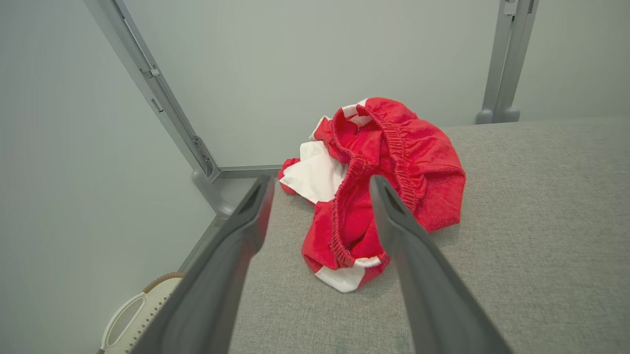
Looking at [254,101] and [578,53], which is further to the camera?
[254,101]

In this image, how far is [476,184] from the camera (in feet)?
0.923

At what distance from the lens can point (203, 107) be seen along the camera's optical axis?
2.796 ft

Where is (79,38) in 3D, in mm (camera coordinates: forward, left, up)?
(429, 444, 248)

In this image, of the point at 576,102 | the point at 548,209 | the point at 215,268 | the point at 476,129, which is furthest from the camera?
the point at 576,102

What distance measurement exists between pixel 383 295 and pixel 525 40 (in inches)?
26.13

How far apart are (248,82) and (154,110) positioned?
0.285 meters

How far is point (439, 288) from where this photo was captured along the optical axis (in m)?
0.060

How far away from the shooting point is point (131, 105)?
525 millimetres

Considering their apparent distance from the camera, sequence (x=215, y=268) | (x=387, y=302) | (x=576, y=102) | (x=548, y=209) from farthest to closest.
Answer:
(x=576, y=102) → (x=548, y=209) → (x=387, y=302) → (x=215, y=268)

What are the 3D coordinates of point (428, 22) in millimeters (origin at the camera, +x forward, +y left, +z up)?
(550, -267, 342)

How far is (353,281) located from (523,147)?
0.976 feet

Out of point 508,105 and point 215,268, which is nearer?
point 215,268

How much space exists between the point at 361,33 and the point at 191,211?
2.174ft

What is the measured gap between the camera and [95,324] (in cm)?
45.1

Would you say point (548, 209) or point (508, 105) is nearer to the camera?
point (548, 209)

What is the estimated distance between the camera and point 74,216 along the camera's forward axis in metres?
0.426

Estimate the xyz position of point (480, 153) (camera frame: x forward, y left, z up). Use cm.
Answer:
(32.3, -22.6, 2.2)

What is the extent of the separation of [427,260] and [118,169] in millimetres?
624

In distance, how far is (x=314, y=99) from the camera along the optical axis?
736 mm

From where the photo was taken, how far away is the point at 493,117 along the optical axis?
64.6 centimetres

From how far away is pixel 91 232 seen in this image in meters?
0.452

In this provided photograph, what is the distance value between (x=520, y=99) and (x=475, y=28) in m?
0.229
